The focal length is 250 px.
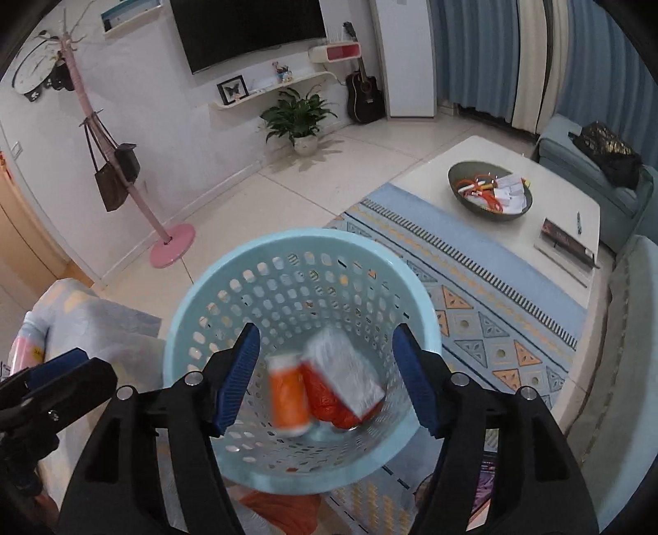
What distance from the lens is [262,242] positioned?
0.289 m

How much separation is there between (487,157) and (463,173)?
26.3 cm

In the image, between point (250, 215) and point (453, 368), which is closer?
point (453, 368)

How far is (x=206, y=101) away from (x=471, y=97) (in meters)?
2.244

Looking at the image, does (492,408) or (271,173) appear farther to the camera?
(271,173)

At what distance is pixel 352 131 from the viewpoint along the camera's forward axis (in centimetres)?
198.4

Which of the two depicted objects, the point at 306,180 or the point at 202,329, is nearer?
the point at 202,329

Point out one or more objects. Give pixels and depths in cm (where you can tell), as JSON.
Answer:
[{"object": "pale blue perforated basket", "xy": [230, 284], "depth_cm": 30.0}, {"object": "milk carton", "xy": [350, 377]}]

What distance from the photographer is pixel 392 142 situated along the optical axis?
175.9cm

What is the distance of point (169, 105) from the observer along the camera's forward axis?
107.7 cm

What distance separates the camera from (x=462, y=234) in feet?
1.862

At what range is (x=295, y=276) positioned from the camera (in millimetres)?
329

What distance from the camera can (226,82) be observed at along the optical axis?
1221 millimetres

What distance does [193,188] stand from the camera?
4.973ft

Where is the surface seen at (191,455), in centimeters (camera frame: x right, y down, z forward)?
(-3.4, 4.6, 4.3)

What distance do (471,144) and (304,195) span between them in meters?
0.968

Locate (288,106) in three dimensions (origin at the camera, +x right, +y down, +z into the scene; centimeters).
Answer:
(-27.5, -112.0, 149.3)

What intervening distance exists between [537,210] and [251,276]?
804 mm
